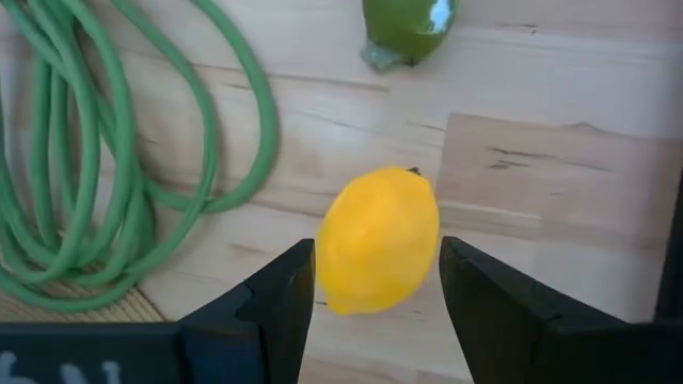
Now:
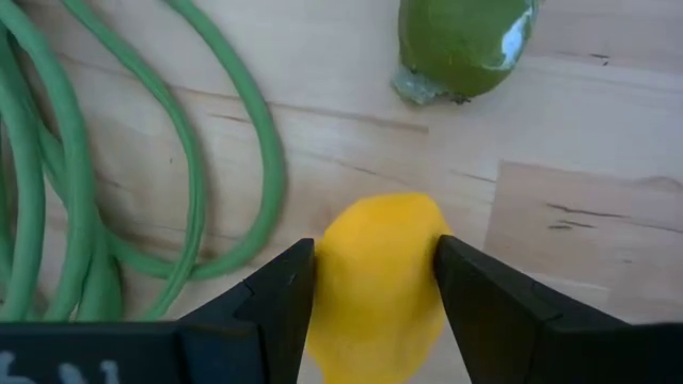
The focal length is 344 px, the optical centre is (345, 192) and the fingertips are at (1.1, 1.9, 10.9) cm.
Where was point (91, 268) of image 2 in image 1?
[132, 199]
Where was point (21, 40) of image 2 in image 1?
[89, 30]
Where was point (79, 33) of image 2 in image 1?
[128, 28]
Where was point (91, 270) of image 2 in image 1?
[132, 200]
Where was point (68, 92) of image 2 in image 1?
[120, 70]
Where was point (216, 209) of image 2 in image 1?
[225, 159]
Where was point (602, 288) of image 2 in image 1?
[535, 217]
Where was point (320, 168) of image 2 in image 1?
[306, 123]
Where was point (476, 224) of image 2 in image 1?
[430, 165]
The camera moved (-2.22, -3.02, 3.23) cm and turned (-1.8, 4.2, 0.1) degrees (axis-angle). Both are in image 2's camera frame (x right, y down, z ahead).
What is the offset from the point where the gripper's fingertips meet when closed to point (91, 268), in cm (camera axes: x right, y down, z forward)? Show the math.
Same point in image 1: (132, 199)
Lens distortion: small
With the camera's turn undone = (132, 199) rotated by (1.8, -4.2, -0.1) degrees = (95, 189)
Shift in y = 189 - 268 = -79 px
Pixels from centre = 189 - 192 = -3 px
Depth = (focal length × move down - pixels from centre × move ahead) / shift = (344 × (-3.02) - (-3) × 3.23) / (-79) = (-1038.88 - (-9.69)) / (-79) = -1029.19 / (-79) = 13.0 cm
Right of the camera ≈ -9.8 cm
Down from the camera ≈ 2.9 cm
From the fingertips = (right, down, depth) - fingertips = (-9.8, 2.9, 13.0) - (1.1, 1.9, 10.9) = (-10.9, 1.0, 2.1) cm
Would the fingertips close on that exact spot? no
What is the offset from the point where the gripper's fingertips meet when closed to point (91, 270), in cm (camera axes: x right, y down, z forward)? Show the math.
Same point in image 1: (132, 200)
Lens distortion: small
With the camera's turn undone = (132, 200) rotated by (1.8, -4.2, -0.1) degrees = (95, 190)
Shift in y = 190 - 270 = -80 px
Pixels from centre = 190 - 192 = -2 px
Depth = (focal length × move down - pixels from centre × move ahead) / shift = (344 × (-3.02) - (-2) × 3.23) / (-80) = (-1038.88 - (-6.46)) / (-80) = -1032.42 / (-80) = 12.9 cm
Right of the camera ≈ -9.7 cm
Down from the camera ≈ 3.0 cm
From the fingertips = (right, down, depth) - fingertips = (-9.7, 3.0, 12.9) - (1.1, 1.9, 10.9) = (-10.8, 1.1, 2.0) cm
Would the fingertips close on that exact spot? no
